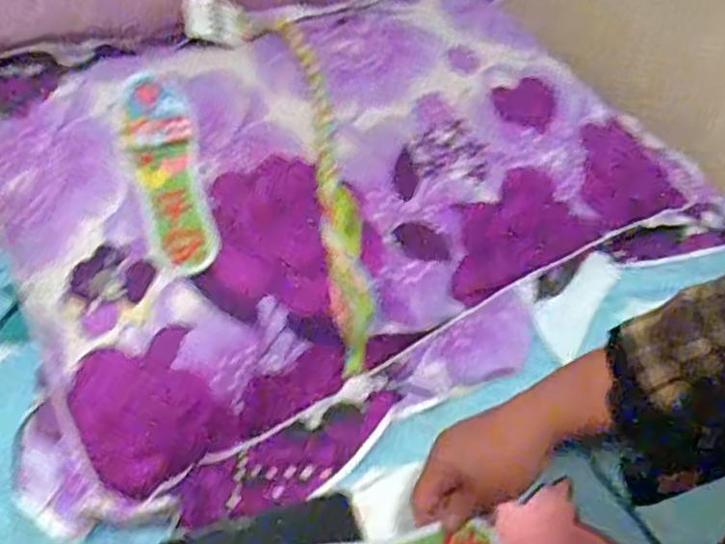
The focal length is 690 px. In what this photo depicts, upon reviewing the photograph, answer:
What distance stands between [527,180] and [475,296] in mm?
138

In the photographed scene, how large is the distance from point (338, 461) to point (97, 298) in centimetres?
24.5

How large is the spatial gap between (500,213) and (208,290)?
30.6 cm

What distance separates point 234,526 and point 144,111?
37.8 centimetres

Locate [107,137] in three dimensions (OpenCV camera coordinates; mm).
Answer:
(-234, -124, 630)

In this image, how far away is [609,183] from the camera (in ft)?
2.516

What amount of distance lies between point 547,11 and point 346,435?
82.4cm

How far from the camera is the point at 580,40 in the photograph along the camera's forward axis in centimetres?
114.2

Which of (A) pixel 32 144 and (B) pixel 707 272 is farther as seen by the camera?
(B) pixel 707 272

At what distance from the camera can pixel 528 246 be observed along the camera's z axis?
2.339 feet

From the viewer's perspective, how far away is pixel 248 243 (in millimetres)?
607

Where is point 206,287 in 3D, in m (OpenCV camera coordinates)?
(-0.133, 0.013, 0.586)

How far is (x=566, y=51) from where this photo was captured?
1.165 m

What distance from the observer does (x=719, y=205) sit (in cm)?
77.0

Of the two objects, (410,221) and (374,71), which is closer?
(410,221)

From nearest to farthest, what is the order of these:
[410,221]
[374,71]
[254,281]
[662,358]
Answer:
[662,358] → [254,281] → [410,221] → [374,71]

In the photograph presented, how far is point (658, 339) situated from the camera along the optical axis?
401mm

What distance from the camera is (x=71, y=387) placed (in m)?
0.559

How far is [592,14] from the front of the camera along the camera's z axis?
105.5 cm

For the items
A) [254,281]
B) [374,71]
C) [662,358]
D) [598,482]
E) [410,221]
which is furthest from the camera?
[374,71]

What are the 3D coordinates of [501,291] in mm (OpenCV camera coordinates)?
(139, 19, 694)

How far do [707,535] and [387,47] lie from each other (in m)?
0.566

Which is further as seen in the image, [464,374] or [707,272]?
[707,272]
